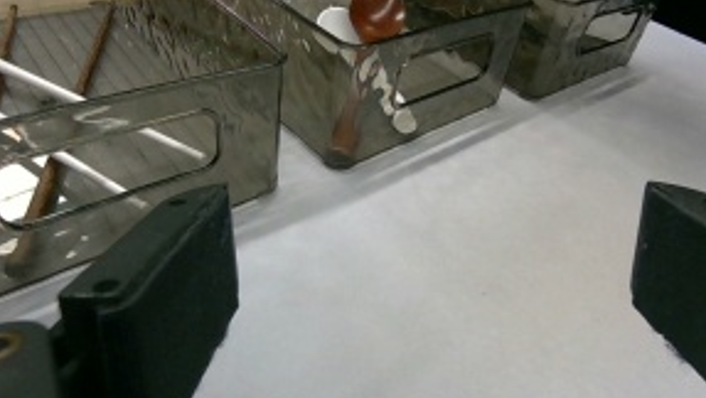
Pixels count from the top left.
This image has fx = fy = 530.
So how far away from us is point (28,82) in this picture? 0.305 meters
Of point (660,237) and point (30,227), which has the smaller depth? point (660,237)
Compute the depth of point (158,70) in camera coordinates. 0.351 meters
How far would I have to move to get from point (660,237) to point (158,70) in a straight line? 0.331 meters
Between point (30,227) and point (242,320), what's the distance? 0.085 meters
